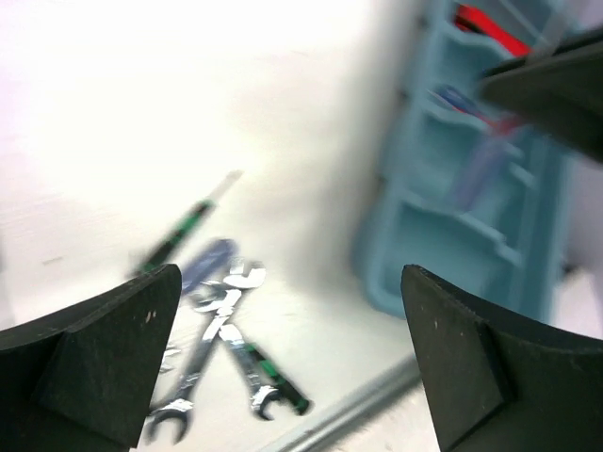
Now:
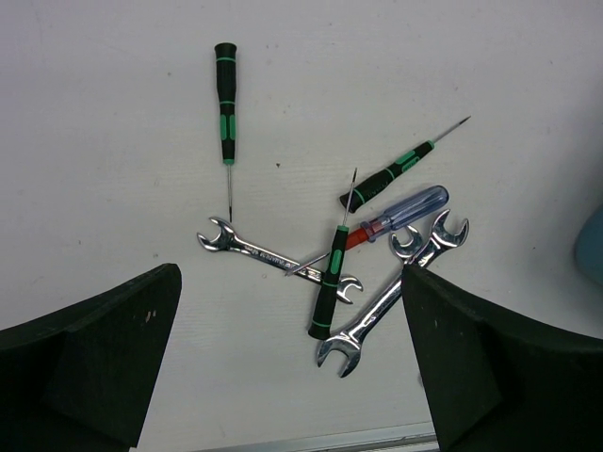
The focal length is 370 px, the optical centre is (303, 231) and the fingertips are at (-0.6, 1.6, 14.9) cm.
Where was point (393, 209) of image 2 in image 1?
[186, 270]
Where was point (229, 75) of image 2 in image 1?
out of view
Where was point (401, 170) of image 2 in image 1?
[184, 234]
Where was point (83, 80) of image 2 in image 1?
out of view
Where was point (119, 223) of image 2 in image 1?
out of view
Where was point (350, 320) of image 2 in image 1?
[174, 385]
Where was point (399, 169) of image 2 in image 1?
[182, 234]
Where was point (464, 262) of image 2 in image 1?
[265, 297]
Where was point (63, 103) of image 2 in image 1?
out of view
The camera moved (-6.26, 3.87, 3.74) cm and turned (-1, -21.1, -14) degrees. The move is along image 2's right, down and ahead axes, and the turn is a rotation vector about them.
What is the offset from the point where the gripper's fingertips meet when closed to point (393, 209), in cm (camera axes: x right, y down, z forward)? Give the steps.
Same point in image 1: (186, 270)
Lens distortion: small
Without the rotation = (186, 270) rotated by (1, 21.1, 14) degrees = (320, 250)
Shift in x = 320 - 393 = -73 px
Pixels from centre = 320 - 303 = 17 px
Depth = (focal length × move right - pixels from centre × move ahead) / shift = (370 × (-6.26) - 17 × 3.74) / (-73) = (-2316.2 - 63.58) / (-73) = -2379.78 / (-73) = 32.6 cm
Right of the camera = (x - centre x) × depth / focal length = (393 - 303) × 32.6 / 370 = 7.9 cm
Down from the camera = (y - centre y) × depth / focal length = (209 - 231) × 32.6 / 370 = -1.9 cm
From the fingertips = (right, down, depth) - fingertips = (7.9, -1.9, 32.6) - (-0.6, 1.6, 14.9) = (8.5, -3.5, 17.7) cm
If I closed now, would that point be between the fingertips? no
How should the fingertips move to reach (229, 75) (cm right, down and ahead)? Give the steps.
Same point in image 1: out of view, so can't triangulate
Depth ≈ 30.1 cm
Right of the camera = (x - centre x) × depth / focal length = (229 - 303) × 30.1 / 370 = -6.0 cm
Down from the camera = (y - centre y) × depth / focal length = (75 - 231) × 30.1 / 370 = -12.7 cm
From the fingertips = (right, down, depth) - fingertips = (-6.0, -12.7, 30.1) - (-0.6, 1.6, 14.9) = (-5.4, -14.3, 15.2) cm
If I closed now, would that point be between the fingertips? no
